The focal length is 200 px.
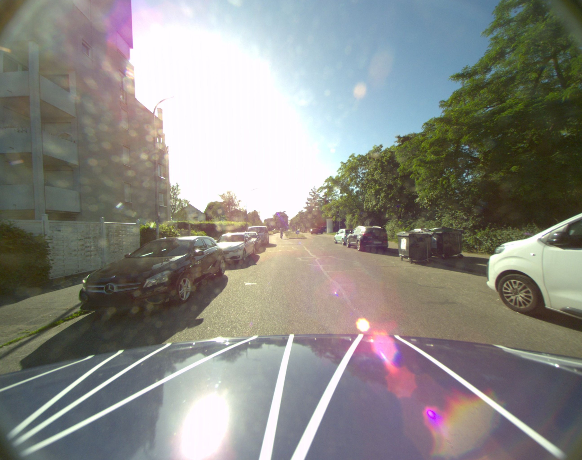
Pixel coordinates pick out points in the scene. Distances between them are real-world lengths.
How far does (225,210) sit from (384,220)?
43.1 metres

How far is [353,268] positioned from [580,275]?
5544mm

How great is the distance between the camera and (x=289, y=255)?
12.5m

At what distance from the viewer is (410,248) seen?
8527 millimetres

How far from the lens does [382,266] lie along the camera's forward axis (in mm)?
8636

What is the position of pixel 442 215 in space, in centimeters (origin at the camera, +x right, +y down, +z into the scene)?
(966, -111, 1314)

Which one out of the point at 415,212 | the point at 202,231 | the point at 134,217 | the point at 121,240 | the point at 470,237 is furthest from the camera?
the point at 202,231

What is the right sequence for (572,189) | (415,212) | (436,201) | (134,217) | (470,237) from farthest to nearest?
1. (415,212)
2. (134,217)
3. (436,201)
4. (470,237)
5. (572,189)

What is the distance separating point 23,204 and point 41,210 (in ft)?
2.66

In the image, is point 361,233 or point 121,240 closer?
point 121,240

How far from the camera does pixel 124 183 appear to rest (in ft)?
49.1

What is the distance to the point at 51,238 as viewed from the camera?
638 cm

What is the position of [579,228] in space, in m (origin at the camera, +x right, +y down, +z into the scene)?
(4.05, -0.05, 2.88)

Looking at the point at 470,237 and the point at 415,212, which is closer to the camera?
the point at 470,237

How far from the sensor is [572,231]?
116 inches

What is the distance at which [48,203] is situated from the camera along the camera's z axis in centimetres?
1023

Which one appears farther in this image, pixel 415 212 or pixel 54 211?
pixel 415 212

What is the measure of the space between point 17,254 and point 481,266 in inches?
575

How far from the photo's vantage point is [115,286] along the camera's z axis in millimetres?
3662

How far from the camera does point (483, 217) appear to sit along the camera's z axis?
387 inches

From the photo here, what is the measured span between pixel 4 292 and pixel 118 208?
1102cm

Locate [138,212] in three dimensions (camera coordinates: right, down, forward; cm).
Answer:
(-1224, -159, 1630)

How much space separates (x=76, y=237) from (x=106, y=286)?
225 inches
